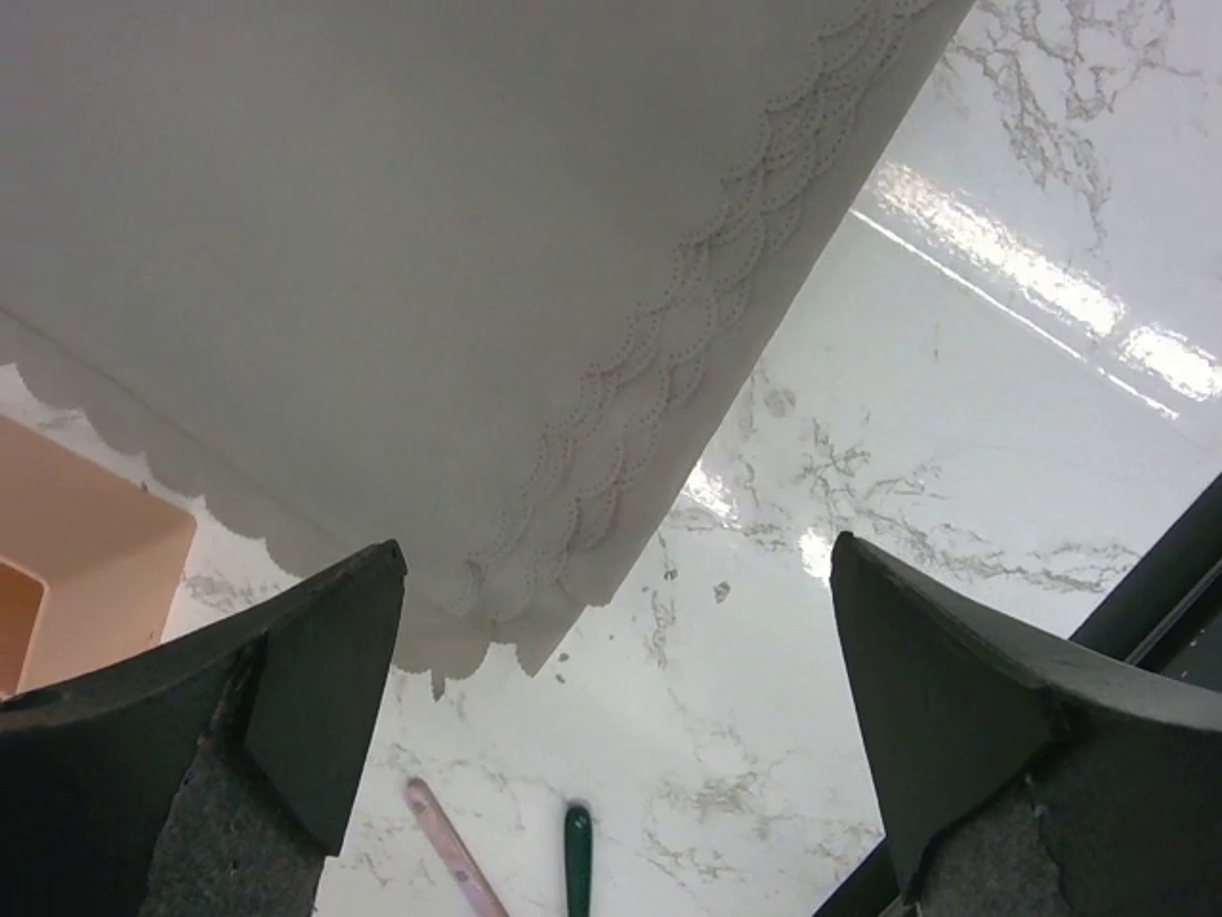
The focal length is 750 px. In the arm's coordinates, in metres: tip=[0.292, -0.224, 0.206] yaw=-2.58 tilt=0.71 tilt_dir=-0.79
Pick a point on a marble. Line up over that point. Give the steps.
Marble: pixel (982, 392)
Where the gripper would land: (693, 425)
Error right in the image ≈ 0.121 m
Error up in the image ≈ 0.015 m
Image right, in the arm's axes = (cos(yaw), sin(yaw)) = (cos(-2.58), sin(-2.58)) = (-0.846, -0.533)
Image up, in the arm's axes = (-sin(yaw), cos(yaw)) = (0.533, -0.846)
Move = error right * image right + error up * image up = 0.121 * (-0.846, -0.533) + 0.015 * (0.533, -0.846) = (-0.094, -0.077) m
New position = tip + move = (0.292, -0.224) + (-0.094, -0.077) = (0.198, -0.301) m
Distance to move = sqrt((-0.094)^2 + (-0.077)^2) = 0.122 m
Lined up to begin with (within 0.02 m)? 0.122 >= 0.02, so no
